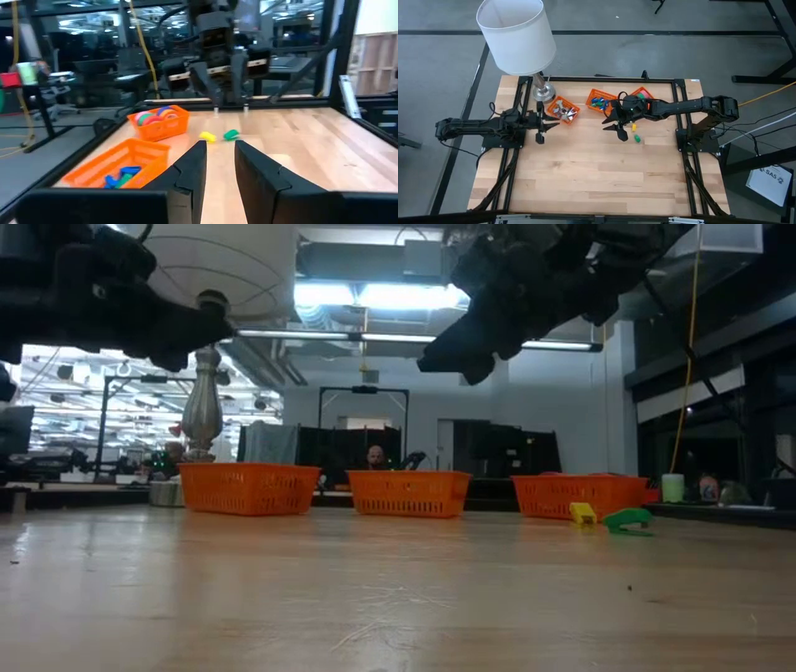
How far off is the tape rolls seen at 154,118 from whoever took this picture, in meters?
Roughly 0.55 metres.
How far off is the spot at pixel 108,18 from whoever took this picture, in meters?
Roughly 3.35 metres.
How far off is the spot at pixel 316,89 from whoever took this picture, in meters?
Roughly 3.42 metres.
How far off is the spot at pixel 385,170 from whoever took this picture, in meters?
Roughly 0.38 metres.
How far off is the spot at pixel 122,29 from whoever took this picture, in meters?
Roughly 3.40 metres.
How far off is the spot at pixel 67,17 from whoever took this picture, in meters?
Roughly 3.34 metres.
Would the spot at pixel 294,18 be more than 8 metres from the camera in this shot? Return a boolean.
False
